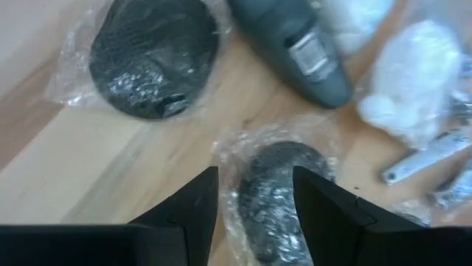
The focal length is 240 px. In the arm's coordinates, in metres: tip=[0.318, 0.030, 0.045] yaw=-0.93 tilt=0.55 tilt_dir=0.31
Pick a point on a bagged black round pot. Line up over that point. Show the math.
Bagged black round pot: at (274, 193)
Where the gripper would land: (236, 177)
Gap right in the picture ≈ 0.024 m
Gap up in the picture ≈ -0.011 m
Picture right, in the arm's axes = (cos(yaw), sin(yaw)) = (cos(-0.93), sin(-0.93)) = (0.598, -0.802)
Picture up, in the arm's axes = (-sin(yaw), cos(yaw)) = (0.802, 0.598)
Move = gap right × picture right + gap up × picture up = 0.024 × (0.598, -0.802) + (-0.011) × (0.802, 0.598) = (0.006, -0.026) m
New position = tip + move = (0.318, 0.030) + (0.006, -0.026) = (0.324, 0.004) m
Distance to move = √(0.006² + (-0.026)²) = 0.027 m
Lined up already (within 0.02 m)? 0.027 ≥ 0.02, so no
